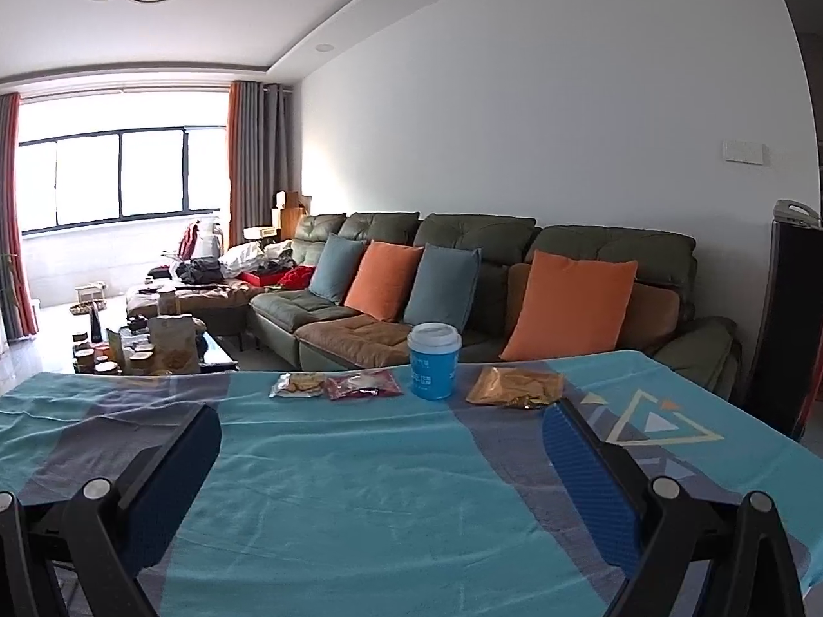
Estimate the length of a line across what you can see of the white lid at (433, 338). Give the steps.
Physical size: about 5.8 cm
Edges: (407, 338), (460, 338)
Apparent size = 460 - 407 = 53 px
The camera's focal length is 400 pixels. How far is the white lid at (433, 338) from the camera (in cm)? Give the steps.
Depth = focal length * physical size / apparent size = 400 * 5.8 / 53 = 43.8 cm
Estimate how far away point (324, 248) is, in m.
2.569
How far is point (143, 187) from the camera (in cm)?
441.6
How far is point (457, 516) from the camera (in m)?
0.250
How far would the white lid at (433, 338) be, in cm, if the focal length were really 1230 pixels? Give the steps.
Depth = focal length * physical size / apparent size = 1230 * 5.8 / 53 = 134.6 cm
